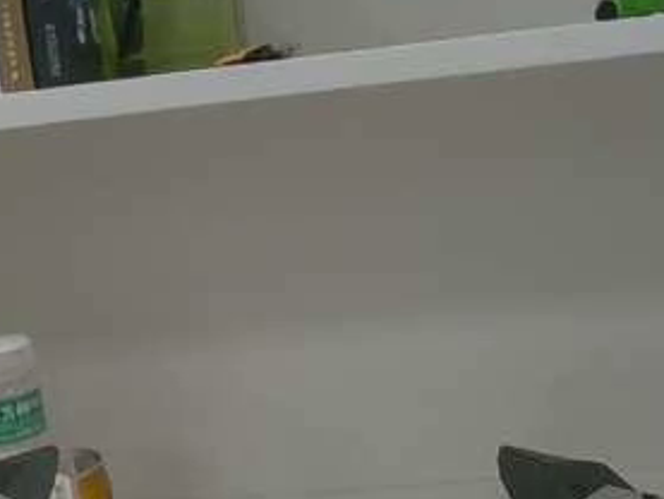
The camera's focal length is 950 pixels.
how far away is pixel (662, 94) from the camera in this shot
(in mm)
724mm
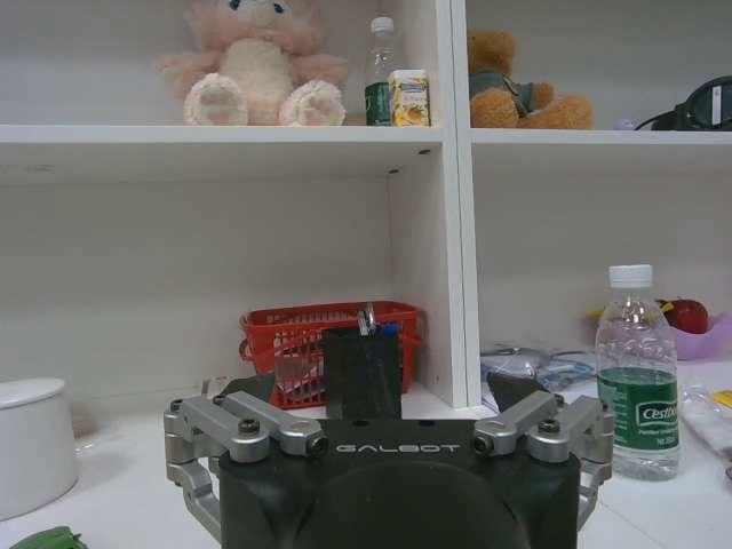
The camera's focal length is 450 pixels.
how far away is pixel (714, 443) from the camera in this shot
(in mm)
404mm
